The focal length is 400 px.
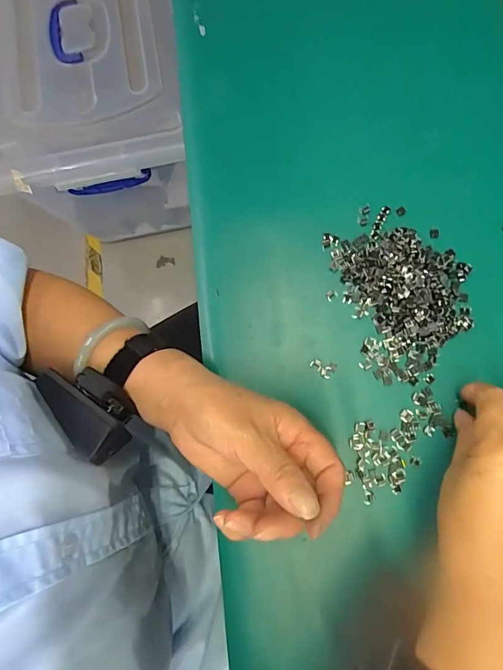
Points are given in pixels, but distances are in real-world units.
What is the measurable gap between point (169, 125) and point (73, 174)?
0.654 ft

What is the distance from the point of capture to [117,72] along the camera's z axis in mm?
792

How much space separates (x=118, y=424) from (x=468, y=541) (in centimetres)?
21.7

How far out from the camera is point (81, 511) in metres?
0.254

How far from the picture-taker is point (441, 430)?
0.934ft

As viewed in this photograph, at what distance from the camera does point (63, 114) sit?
79.9cm

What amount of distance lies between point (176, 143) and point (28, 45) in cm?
37.4

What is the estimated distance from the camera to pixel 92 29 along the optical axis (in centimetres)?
78.2

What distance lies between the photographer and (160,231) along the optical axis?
1.136m

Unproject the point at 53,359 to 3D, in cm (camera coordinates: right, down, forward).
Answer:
(-13.8, 1.5, 30.8)

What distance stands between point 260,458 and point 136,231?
3.284ft

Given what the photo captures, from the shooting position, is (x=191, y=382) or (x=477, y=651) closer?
(x=477, y=651)

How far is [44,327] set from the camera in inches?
12.20

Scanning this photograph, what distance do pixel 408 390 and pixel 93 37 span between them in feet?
2.934

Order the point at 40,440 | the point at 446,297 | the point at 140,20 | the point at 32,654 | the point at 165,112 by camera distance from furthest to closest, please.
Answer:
the point at 140,20 → the point at 165,112 → the point at 446,297 → the point at 40,440 → the point at 32,654

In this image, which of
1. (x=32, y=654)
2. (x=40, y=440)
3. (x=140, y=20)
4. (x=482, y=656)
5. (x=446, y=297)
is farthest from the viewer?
(x=140, y=20)

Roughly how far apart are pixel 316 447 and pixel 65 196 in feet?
3.204

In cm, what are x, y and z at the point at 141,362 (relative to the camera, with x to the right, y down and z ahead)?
(-7.4, 1.8, 29.4)

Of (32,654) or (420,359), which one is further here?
(420,359)

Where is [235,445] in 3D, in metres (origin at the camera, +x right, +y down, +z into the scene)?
(-0.007, 0.065, 0.248)

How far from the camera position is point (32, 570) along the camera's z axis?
0.718 ft

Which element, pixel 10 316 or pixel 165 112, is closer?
pixel 10 316

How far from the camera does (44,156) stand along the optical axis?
78.1cm
